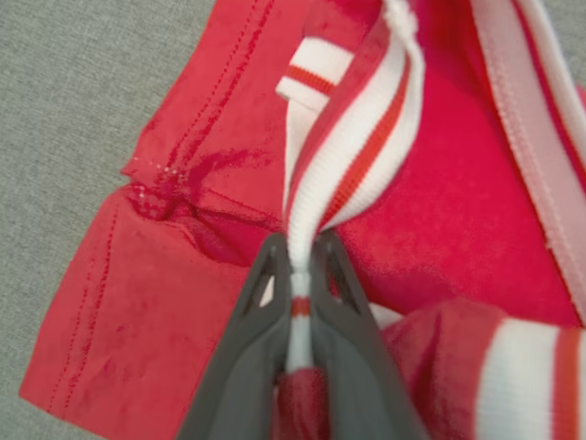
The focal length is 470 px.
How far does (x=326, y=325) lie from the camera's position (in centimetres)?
7.7

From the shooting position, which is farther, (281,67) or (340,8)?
(281,67)

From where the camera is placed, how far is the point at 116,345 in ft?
0.502

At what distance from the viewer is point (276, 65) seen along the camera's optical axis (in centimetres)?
14.8

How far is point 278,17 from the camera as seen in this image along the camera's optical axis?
0.151 metres

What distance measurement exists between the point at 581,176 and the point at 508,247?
2.8 cm

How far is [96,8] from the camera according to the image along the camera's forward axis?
17.7 centimetres

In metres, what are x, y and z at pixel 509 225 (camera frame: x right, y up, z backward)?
(0.059, -0.001, -0.128)

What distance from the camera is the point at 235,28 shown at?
153 mm

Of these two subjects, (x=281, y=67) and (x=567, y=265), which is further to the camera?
(x=281, y=67)

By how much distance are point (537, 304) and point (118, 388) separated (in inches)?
5.16

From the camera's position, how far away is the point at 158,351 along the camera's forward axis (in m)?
0.151

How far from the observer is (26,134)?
178mm

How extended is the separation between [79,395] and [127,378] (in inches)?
0.76

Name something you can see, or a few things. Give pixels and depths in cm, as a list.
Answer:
- garment [168,312]: 14.7 cm

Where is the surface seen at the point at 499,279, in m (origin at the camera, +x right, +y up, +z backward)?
(0.055, -0.016, -0.125)

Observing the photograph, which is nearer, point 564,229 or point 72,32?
point 564,229

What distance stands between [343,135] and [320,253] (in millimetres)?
27
